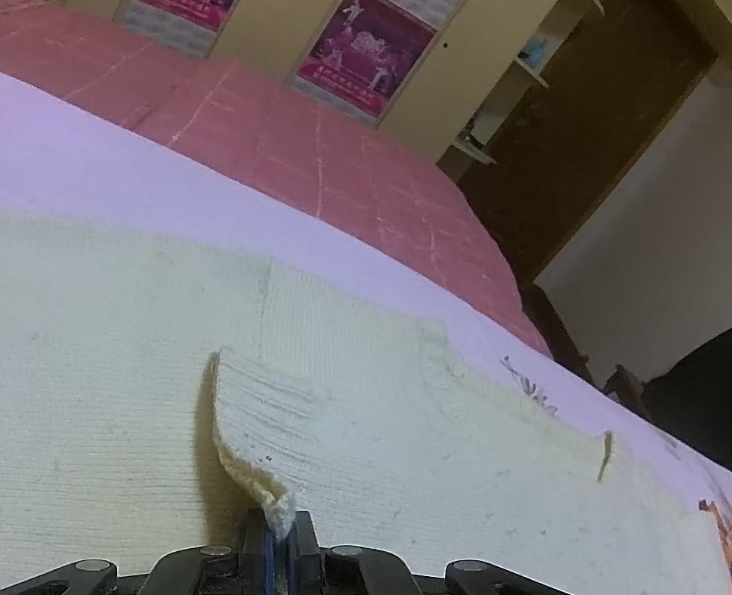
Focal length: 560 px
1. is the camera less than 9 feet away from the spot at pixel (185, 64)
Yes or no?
Yes
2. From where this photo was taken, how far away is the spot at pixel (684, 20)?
From the viewpoint of this photo, the spot at pixel (684, 20) is 8.4 feet away.
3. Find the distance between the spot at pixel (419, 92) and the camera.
The z-distance from the camera to the spot at pixel (419, 92) is 7.8 feet.
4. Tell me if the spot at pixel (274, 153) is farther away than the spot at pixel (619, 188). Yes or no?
No
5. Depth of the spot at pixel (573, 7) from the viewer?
The distance between the lens and the spot at pixel (573, 7) is 8.2 feet.
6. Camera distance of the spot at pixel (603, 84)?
The spot at pixel (603, 84) is at a depth of 9.1 feet.
